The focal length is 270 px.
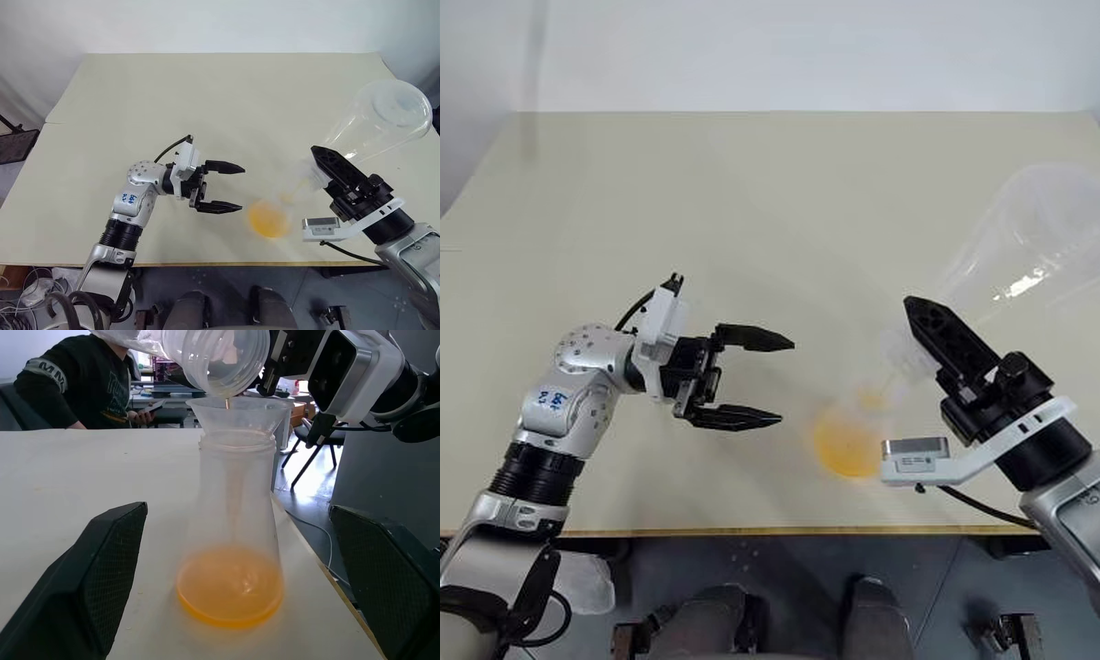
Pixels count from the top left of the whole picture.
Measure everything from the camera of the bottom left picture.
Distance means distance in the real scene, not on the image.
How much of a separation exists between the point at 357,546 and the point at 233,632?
125 mm

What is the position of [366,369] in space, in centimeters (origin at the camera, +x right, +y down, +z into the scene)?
(8.2, -7.3, 15.1)

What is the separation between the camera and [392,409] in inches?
11.00

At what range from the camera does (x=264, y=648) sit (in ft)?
0.556

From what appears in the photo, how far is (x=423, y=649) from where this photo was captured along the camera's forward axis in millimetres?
62

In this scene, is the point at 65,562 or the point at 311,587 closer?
the point at 65,562

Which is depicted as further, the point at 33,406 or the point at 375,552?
the point at 33,406

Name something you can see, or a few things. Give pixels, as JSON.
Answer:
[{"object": "bottle", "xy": [237, 502]}, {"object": "orange liquid", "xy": [230, 587]}, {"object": "funnel", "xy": [237, 412]}]

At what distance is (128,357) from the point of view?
1.059m

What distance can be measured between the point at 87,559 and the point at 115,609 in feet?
0.062

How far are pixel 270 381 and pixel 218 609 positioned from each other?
0.166 metres

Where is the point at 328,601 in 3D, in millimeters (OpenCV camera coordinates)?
(83, 80, 206)

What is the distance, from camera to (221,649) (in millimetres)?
167

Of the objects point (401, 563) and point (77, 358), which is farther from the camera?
point (77, 358)

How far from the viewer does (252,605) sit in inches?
7.67

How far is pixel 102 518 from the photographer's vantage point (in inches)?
3.06

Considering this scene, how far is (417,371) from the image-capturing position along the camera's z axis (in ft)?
0.918
